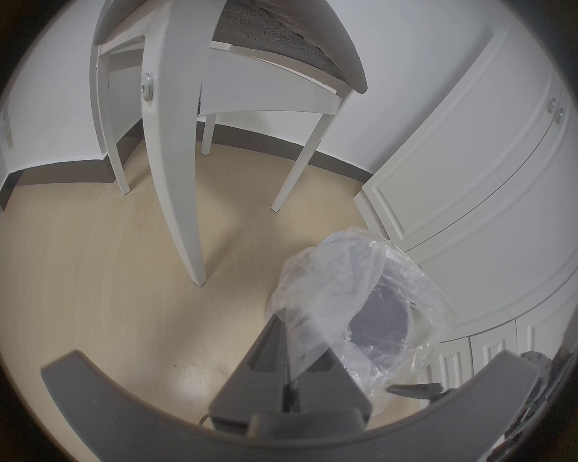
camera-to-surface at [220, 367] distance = 245 mm
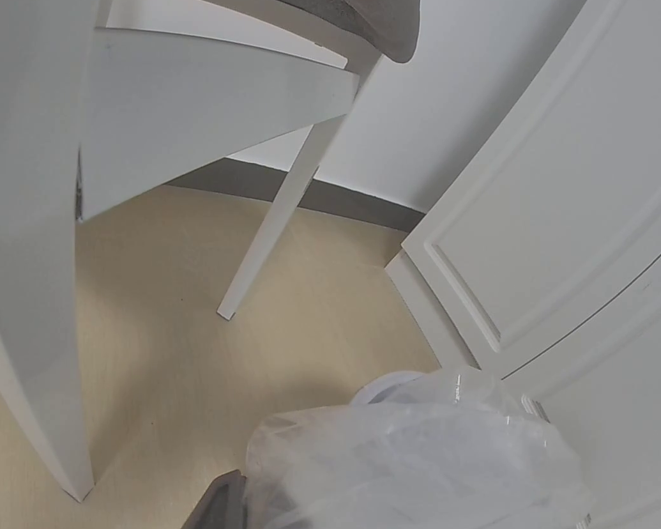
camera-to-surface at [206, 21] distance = 485 mm
